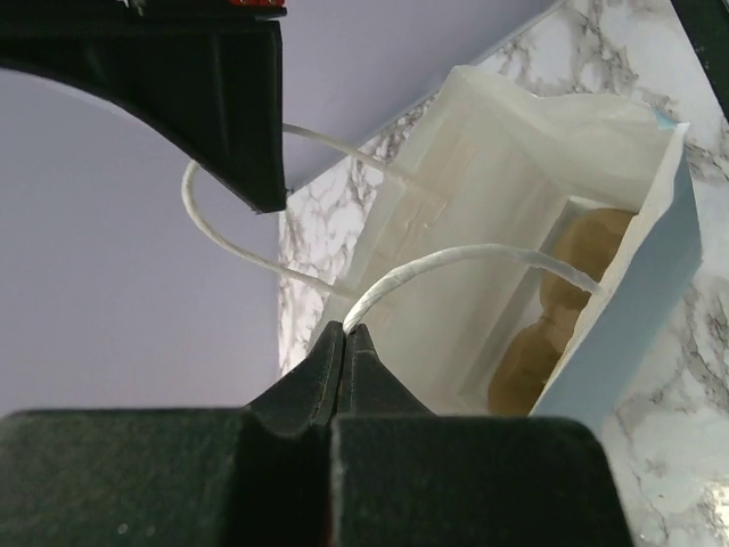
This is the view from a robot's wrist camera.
Question: From the camera, how far is the spot at (129, 37), in cm?
Answer: 14.7 cm

Question: If I'm looking through this camera, how far away is the spot at (247, 86), in cm?
Answer: 17.8 cm

Question: How much distance separates the camera from the spot at (231, 18), in cm?
Answer: 15.5 cm

Question: Which is nearer to us in this shot, the spot at (287, 173) or the spot at (150, 327)?
Answer: The spot at (150, 327)

Question: How far does the spot at (188, 66) lie from the point of view of this shot, in cm?
Answer: 16.4 cm

